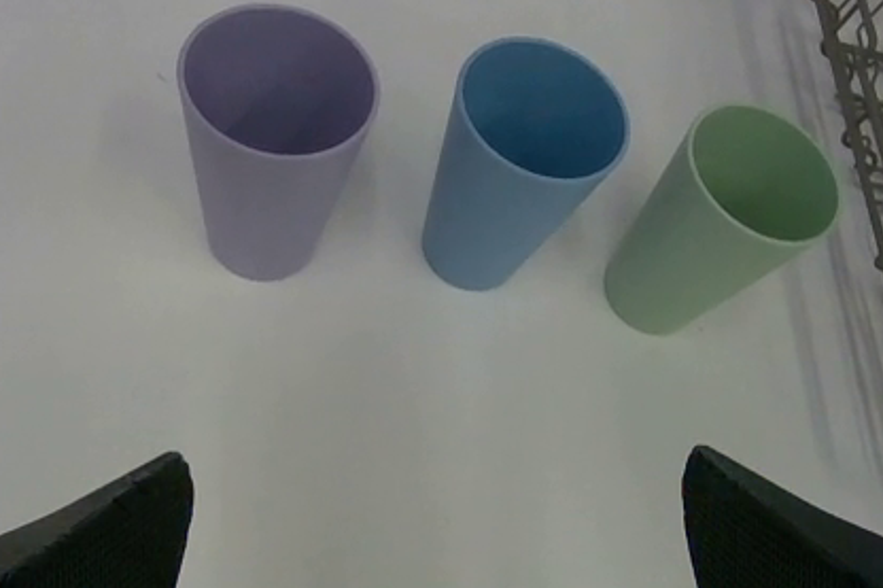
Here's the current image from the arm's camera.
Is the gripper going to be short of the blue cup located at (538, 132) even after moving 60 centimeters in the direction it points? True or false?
false
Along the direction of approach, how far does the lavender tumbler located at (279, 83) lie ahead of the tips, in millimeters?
About 287 millimeters.
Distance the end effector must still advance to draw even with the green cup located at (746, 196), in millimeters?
About 292 millimeters.
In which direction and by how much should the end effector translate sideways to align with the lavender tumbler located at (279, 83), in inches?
3.0 inches left, approximately.
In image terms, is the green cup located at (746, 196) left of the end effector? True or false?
false
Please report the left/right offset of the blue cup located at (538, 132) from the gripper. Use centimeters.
Just about 5.6 centimeters right.
